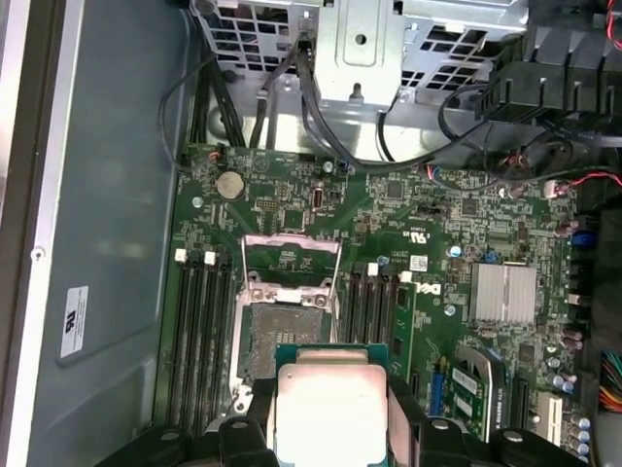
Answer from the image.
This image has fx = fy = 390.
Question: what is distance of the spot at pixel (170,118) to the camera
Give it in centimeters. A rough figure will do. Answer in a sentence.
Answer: The spot at pixel (170,118) appears at a camera distance of 27 cm.

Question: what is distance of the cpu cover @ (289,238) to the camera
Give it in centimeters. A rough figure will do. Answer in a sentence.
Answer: The cpu cover @ (289,238) appears at a camera distance of 23 cm.

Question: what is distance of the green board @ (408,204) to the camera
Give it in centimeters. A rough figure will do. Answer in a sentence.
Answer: The green board @ (408,204) appears at a camera distance of 29 cm.

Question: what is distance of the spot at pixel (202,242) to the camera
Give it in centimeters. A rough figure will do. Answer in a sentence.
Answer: The spot at pixel (202,242) appears at a camera distance of 29 cm.

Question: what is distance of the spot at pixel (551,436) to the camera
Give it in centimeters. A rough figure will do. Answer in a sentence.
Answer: The spot at pixel (551,436) appears at a camera distance of 27 cm.

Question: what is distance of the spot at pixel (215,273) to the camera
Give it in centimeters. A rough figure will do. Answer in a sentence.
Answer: The spot at pixel (215,273) appears at a camera distance of 28 cm.

